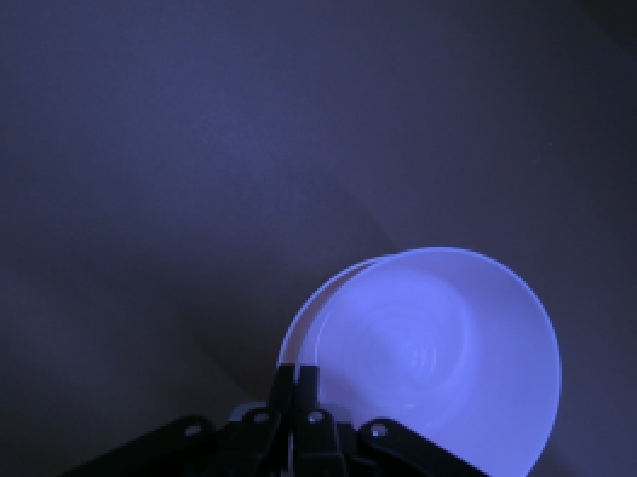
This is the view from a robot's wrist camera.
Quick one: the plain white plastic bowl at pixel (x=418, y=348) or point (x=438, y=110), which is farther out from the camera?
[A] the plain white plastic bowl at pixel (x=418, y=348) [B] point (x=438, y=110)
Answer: [B]
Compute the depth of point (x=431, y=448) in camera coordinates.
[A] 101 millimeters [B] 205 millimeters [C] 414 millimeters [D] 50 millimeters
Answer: [A]
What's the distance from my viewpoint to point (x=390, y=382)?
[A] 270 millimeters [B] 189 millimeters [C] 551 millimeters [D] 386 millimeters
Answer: [B]
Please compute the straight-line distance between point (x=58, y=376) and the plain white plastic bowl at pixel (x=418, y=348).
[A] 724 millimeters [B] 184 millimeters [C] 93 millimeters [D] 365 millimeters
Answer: [B]
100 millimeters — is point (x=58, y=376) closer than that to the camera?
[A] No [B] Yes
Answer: [A]
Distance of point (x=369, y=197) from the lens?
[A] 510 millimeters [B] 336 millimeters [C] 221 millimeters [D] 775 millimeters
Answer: [C]
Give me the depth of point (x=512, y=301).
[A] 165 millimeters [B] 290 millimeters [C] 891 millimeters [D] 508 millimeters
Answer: [A]
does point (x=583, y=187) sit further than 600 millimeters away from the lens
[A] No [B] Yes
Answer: [A]
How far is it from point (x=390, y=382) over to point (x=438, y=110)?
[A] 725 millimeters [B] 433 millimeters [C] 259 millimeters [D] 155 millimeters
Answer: [D]
